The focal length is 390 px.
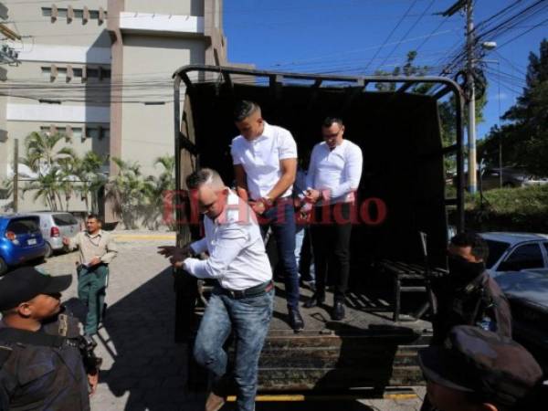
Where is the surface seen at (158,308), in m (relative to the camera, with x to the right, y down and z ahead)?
(-2.00, 1.78, 6.81)

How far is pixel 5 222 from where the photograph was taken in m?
10.2

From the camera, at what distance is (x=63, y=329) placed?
2.28 m

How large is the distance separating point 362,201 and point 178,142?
269 cm

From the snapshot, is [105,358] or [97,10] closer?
[105,358]

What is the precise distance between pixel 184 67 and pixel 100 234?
3252mm

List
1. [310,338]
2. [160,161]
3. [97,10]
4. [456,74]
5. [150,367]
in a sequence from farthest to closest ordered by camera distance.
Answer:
1. [97,10]
2. [160,161]
3. [150,367]
4. [456,74]
5. [310,338]

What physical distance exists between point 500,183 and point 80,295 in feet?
68.2

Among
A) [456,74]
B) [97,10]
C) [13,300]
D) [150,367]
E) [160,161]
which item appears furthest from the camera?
[97,10]

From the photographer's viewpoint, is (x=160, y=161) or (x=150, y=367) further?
(x=160, y=161)

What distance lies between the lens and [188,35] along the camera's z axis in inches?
902

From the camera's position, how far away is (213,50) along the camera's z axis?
23.2m

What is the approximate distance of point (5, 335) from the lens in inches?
75.7

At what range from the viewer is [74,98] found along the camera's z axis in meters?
25.5

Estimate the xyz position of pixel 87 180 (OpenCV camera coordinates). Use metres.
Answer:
(-10.35, -1.39, 21.81)

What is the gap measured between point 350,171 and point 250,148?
94cm

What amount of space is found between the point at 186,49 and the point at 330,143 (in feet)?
73.3

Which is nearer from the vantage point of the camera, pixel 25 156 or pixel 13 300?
pixel 13 300

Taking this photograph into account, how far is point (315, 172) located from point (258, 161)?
759 mm

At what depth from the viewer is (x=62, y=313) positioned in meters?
2.38

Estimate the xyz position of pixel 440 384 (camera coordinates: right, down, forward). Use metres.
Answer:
(0.54, 0.58, 1.27)

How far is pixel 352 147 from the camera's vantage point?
3.57 m

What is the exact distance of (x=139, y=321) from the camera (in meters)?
6.02
